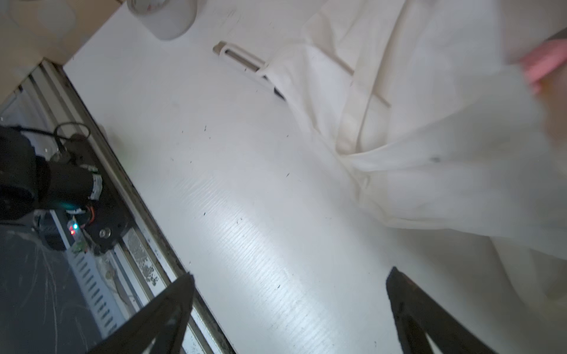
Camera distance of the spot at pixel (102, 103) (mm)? About 358 mm.
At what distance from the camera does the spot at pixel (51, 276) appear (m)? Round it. Roughly 0.31 m from the viewpoint.
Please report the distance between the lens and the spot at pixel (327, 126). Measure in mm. Around 240 mm.
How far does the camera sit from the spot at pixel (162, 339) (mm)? Somewhere near 81 mm.
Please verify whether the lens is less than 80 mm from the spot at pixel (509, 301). no
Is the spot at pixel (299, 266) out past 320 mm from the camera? no
